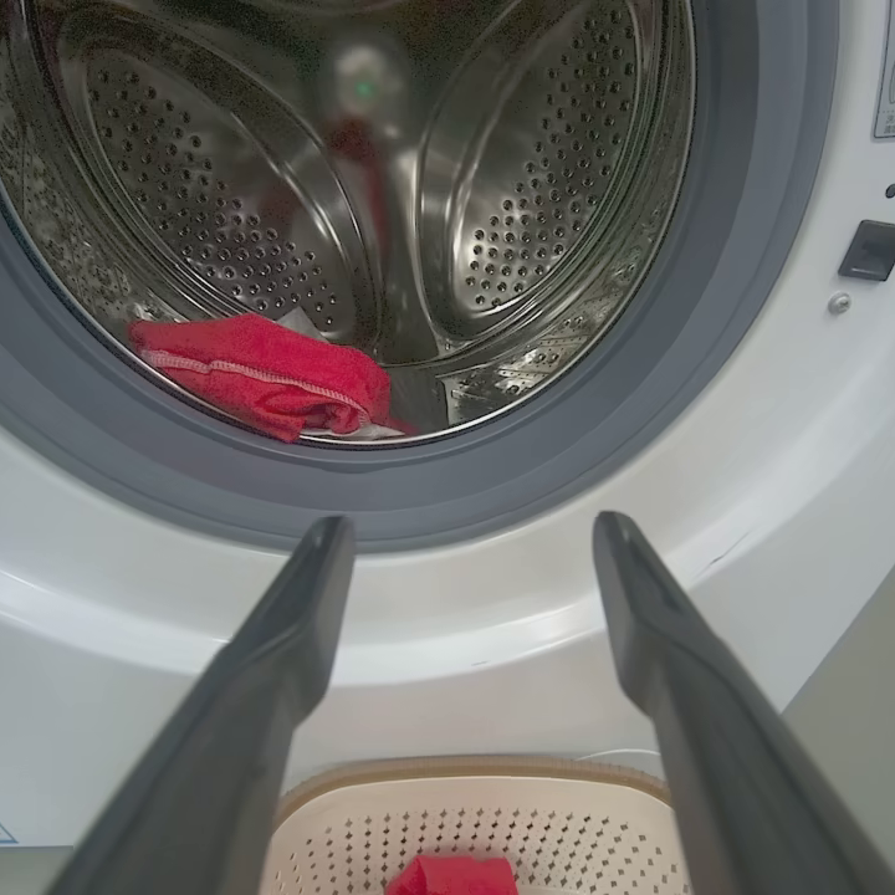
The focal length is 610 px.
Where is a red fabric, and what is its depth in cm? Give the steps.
Position in the image: (297, 383)
Edges: (243, 421), (276, 324)
Apparent size = sqrt((276 - 243)**2 + (421 - 324)**2) = 102 px
Physical size ~ 5.3 cm
Depth = focal length * physical size / apparent size = 610 * 5.3 / 102 = 31.7 cm
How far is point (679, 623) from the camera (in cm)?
7.9
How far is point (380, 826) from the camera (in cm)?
39.1
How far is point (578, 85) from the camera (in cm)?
46.8
